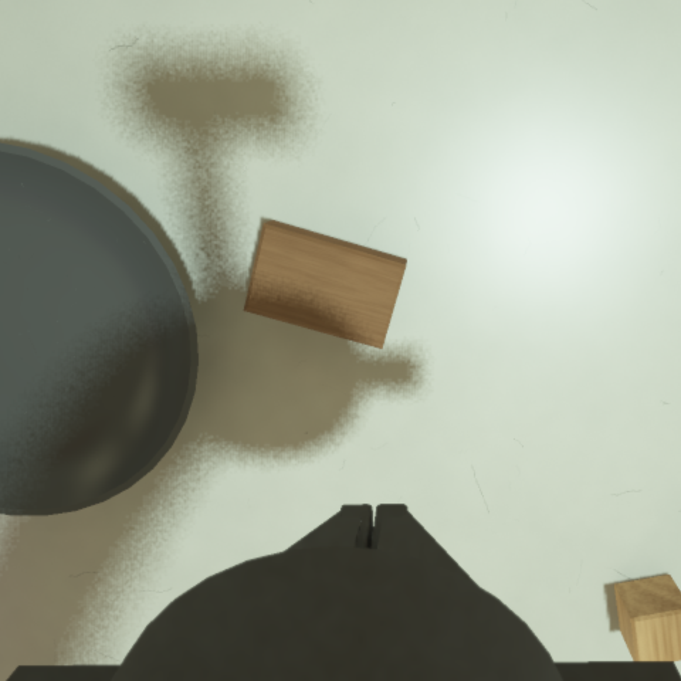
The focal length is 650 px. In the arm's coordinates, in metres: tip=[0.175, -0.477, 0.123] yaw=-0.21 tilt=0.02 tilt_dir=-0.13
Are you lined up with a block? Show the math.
Block: at (324, 284)
Where the gripper would land: (390, 379)
Offset right in the picture ≈ -0.025 m
Offset up in the picture ≈ 0.047 m
Picture right, in the arm's axes = (cos(yaw), sin(yaw)) = (cos(-0.21), sin(-0.21)) = (0.978, -0.208)
Picture up, in the arm's axes = (-sin(yaw), cos(yaw)) = (0.208, 0.978)
Move = offset right * picture right + offset up * picture up = -0.025 * (0.978, -0.208) + 0.047 * (0.208, 0.978) = (-0.015, 0.051) m
Target = tip + move = (0.175, -0.477) + (-0.015, 0.051) = (0.160, -0.426) m
Distance to move = sqrt((-0.015)^2 + 0.051^2) = 0.053 m
Lined up (within 0.02 m)? 0.053 >= 0.02, so no
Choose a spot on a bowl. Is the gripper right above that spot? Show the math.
Bowl: at (4, 329)
Where the gripper would land: (390, 379)
Offset right in the picture ≈ -0.165 m
Offset up in the picture ≈ 0.024 m
Picture right, in the arm's axes = (cos(yaw), sin(yaw)) = (cos(-0.21), sin(-0.21)) = (0.978, -0.208)
Picture up, in the arm's axes = (-sin(yaw), cos(yaw)) = (0.208, 0.978)
Move = offset right * picture right + offset up * picture up = -0.165 * (0.978, -0.208) + 0.024 * (0.208, 0.978) = (-0.156, 0.058) m
Target = tip + move = (0.175, -0.477) + (-0.156, 0.058) = (0.019, -0.419) m
Distance to move = sqrt((-0.156)^2 + 0.058^2) = 0.166 m
Lined up (within 0.02 m)? 0.166 >= 0.02, so no
